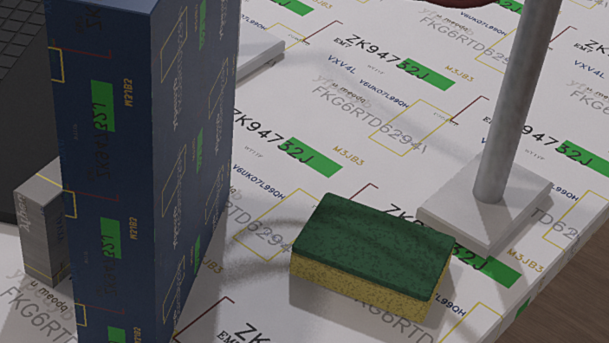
In camera coordinates, the box at pixel (141, 139) has a depth of 53.7cm.
In this image, the depth of the sponge at pixel (372, 256) is roughly 73.5cm.
The distance from the camera to the point at (50, 87) comes out to 88.7cm.
The nearer to the camera, of the point at (100, 172) and the point at (482, 163), is the point at (100, 172).
